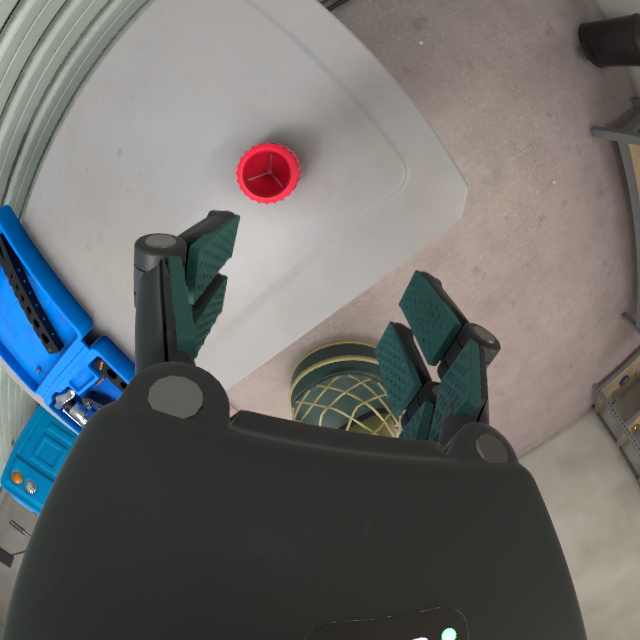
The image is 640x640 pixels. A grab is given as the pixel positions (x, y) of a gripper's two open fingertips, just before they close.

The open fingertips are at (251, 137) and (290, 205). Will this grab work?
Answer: Yes

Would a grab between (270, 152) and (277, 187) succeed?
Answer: No

